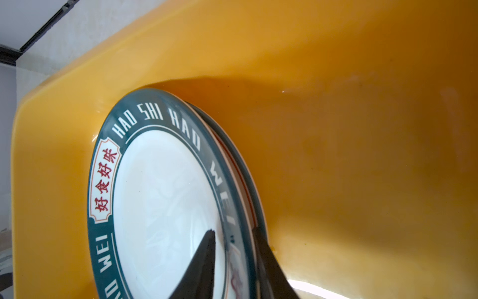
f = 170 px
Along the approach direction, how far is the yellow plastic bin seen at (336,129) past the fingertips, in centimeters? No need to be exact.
About 3 cm along the axis.
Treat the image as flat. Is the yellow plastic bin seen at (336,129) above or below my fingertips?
In the image, the yellow plastic bin seen at (336,129) is above the fingertips.
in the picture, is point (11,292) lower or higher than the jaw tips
In the picture, point (11,292) appears lower than the jaw tips.
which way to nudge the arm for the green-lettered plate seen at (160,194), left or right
Left, I think.
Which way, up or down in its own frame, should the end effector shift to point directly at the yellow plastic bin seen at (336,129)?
Shift up.
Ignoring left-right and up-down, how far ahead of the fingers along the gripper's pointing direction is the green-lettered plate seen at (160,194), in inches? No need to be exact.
2 in ahead.
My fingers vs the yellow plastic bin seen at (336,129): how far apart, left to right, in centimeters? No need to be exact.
It's 6 cm right.
